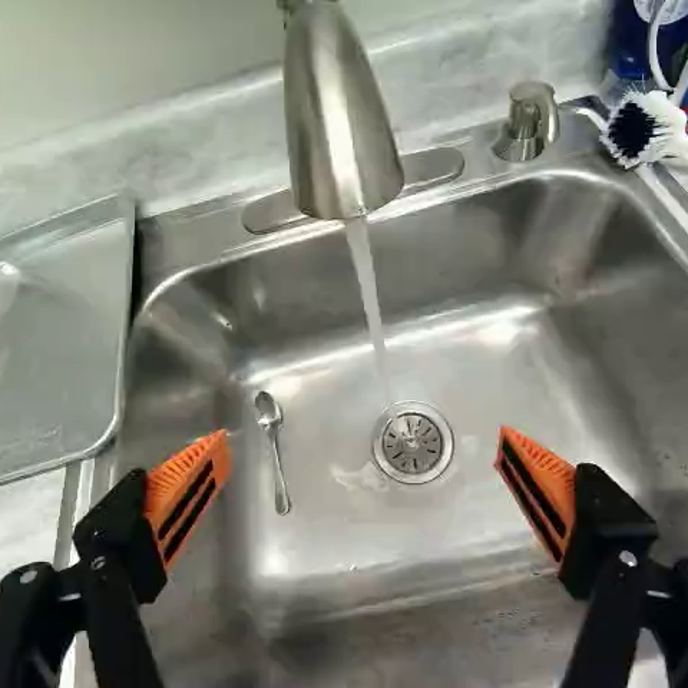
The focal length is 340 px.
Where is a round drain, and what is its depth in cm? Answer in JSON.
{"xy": [412, 455], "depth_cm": 47.6}
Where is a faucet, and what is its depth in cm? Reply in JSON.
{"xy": [344, 165], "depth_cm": 14.1}
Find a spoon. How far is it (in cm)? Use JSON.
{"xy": [268, 409], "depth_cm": 50.7}
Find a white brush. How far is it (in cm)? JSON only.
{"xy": [644, 132], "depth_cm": 31.3}
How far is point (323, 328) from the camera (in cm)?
50.2
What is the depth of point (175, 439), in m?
0.371
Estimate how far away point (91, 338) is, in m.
0.352
